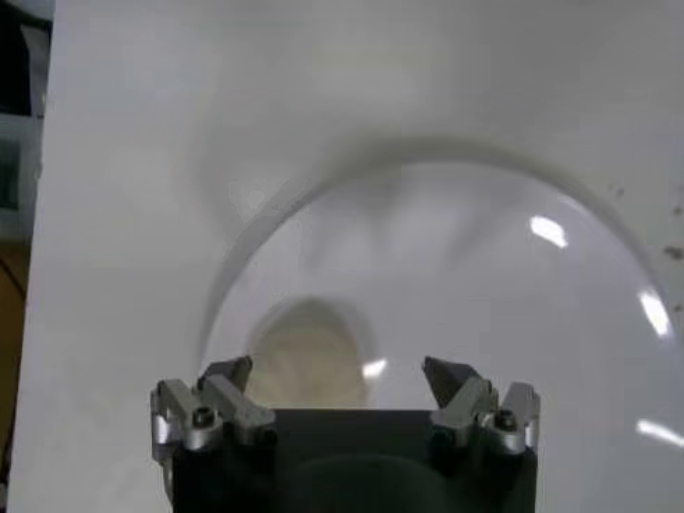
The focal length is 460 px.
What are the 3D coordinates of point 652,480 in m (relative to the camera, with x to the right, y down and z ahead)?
(0.214, 0.154, 0.323)

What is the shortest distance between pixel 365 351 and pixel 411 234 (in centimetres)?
8.4

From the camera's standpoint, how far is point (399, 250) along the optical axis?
30.9 cm

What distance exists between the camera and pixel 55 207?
29.8 centimetres

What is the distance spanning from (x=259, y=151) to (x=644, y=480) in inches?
13.72

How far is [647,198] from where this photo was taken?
1.089 ft

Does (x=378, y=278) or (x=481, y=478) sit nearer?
(x=481, y=478)

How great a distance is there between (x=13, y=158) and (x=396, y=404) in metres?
0.818

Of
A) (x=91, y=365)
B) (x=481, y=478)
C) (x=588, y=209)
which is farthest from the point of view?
(x=588, y=209)

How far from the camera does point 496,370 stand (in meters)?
0.317

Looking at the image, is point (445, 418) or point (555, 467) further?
point (555, 467)

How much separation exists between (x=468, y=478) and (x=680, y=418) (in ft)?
0.884

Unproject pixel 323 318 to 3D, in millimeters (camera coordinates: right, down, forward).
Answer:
(-13, 42, 305)

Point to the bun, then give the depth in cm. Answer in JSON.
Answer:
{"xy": [309, 351], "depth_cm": 30.4}

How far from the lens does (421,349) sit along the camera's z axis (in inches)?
12.34

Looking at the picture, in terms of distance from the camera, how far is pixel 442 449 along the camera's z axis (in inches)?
5.90

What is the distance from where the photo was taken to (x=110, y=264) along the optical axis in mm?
300

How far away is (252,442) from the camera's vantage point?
5.83 inches
